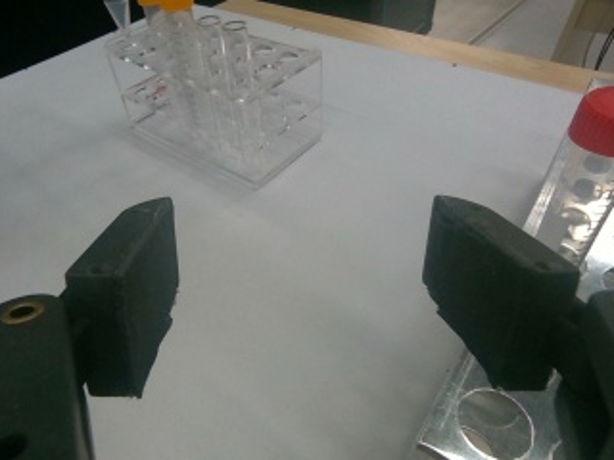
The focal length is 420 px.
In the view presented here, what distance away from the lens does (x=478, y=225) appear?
0.291 ft

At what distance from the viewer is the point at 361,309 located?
23.1cm

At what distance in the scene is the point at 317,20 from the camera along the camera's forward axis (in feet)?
1.89

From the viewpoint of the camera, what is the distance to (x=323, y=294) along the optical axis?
0.24 metres

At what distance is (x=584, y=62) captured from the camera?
137.6 centimetres

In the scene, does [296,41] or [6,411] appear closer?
[6,411]

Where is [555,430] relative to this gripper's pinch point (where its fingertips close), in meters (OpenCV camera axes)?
(0.068, 0.048, 0.005)

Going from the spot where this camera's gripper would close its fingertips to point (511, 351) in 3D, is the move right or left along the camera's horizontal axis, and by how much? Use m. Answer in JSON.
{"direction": "right", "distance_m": 0.037}

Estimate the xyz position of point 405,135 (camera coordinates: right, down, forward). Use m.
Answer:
(0.079, -0.077, 0.346)

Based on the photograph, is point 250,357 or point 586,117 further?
point 250,357

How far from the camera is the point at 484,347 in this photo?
85 mm

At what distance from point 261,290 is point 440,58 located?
1.243 ft

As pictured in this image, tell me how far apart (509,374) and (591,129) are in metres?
0.08

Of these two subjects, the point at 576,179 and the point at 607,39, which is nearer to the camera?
the point at 576,179

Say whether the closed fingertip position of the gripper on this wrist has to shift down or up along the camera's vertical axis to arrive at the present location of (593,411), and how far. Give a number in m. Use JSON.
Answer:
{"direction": "down", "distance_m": 0.021}

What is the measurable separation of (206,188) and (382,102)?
0.18 meters

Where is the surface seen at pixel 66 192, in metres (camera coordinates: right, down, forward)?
(-0.183, -0.028, 0.302)

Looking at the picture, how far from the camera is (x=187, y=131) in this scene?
12.67 inches

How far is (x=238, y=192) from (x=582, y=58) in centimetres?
150.0

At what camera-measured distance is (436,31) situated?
2.19 meters

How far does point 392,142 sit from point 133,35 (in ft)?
0.73

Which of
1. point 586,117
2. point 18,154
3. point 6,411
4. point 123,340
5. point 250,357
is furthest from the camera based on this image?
point 18,154

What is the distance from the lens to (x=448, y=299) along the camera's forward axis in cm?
9.6

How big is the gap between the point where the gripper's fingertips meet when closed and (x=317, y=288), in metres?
0.13

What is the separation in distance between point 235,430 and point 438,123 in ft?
0.93

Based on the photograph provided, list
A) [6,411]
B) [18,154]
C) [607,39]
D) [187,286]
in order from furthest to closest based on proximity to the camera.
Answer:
1. [607,39]
2. [18,154]
3. [187,286]
4. [6,411]

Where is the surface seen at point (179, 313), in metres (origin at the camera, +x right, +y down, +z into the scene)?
(-0.072, 0.047, 0.228)
